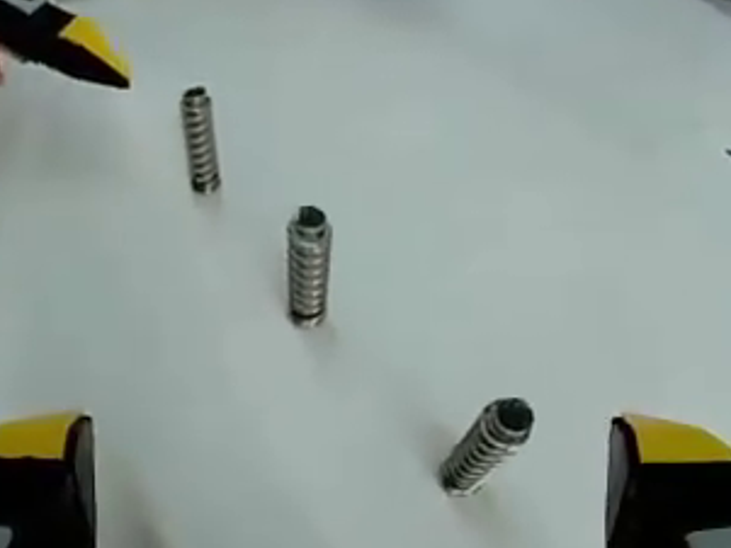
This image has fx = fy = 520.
How far does the spot at pixel <625, 83> lie from the point of view of this shot (centimeters)? Just the number. Answer: 41.2
Range to the spot at pixel <197, 408> (centimeters)? Just the number. Answer: 18.3
In this picture, how far from the camera is the spot at pixel <411, 406> (centimeters)? Just the number. Answer: 19.3
Quick check: how far is the spot at pixel <197, 408> from the spot at pixel <222, 437> (centimeters)? Just the number. Answer: 1.6
Quick one: the spot at pixel <217, 326> or the spot at pixel <693, 161>, which is farther out from the camera? Answer: spot at pixel <693, 161>
Taking 20 centimetres as the threshold, is the spot at pixel <642, 166> beyond it from the camera? (Y/N) Answer: Y.
Looking at this photo, what's the depth of the spot at pixel <222, 437> (centimeters)? Just the number. Answer: 17.7
What is the true 3D distance from the spot at pixel <693, 161> to the spot at pixel <625, 83> (centimeters)? Just the number. Answer: 11.8
